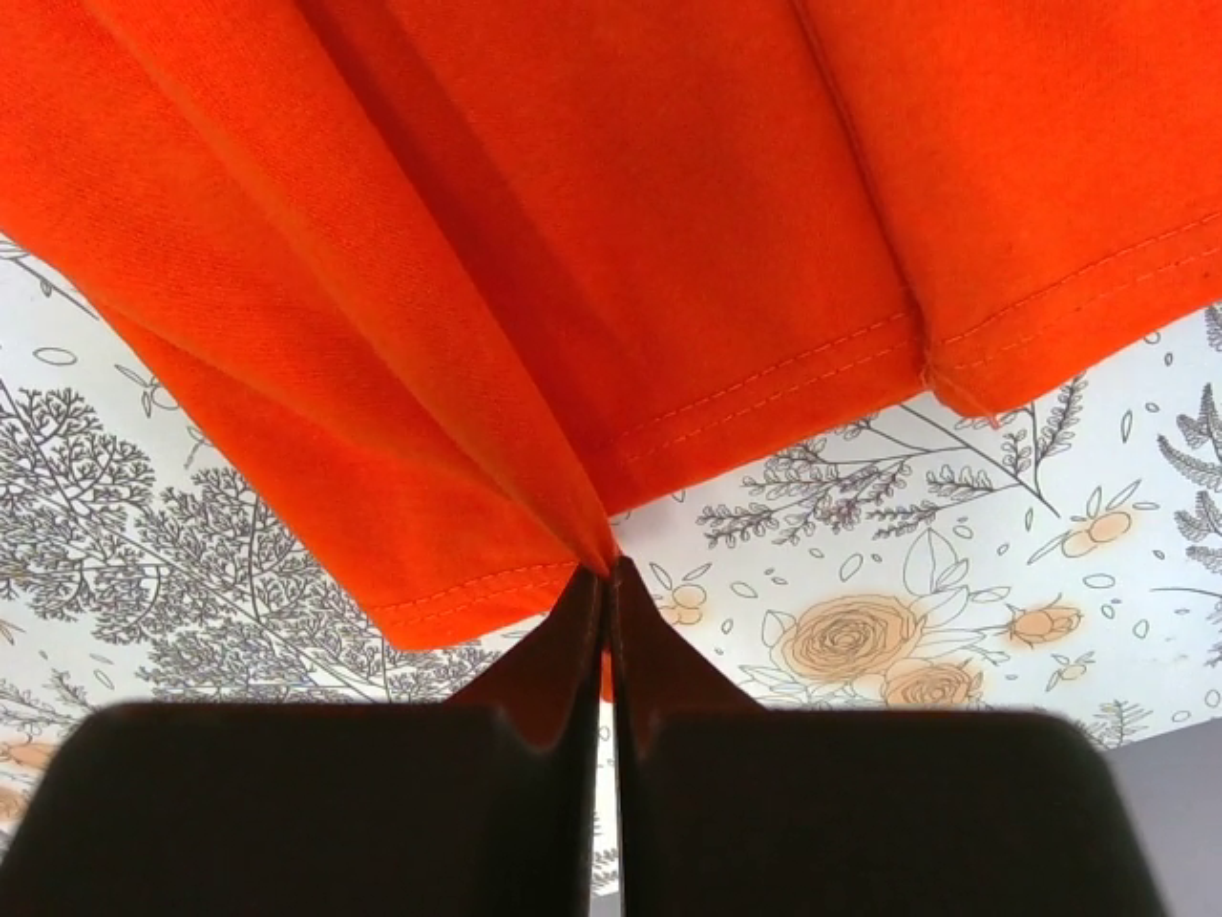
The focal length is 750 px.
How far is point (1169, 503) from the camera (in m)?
0.183
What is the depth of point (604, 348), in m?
0.145
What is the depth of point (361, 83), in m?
0.114
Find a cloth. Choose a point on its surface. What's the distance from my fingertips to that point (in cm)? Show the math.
Where the fingertips would meet: at (604, 563), depth ~ 14.9 cm
Cloth: at (485, 276), depth ~ 13.5 cm
Ahead = object depth - fingertip depth = 13.5 - 14.9 = -1.4 cm
Right of the fingertips ~ -2.1 cm
Down from the fingertips ~ -5.4 cm
Straight-line distance = sqrt(ahead**2 + right**2 + down**2) = sqrt((-1.4)**2 + (-2.1)**2 + (-5.4)**2) = 6.0 cm
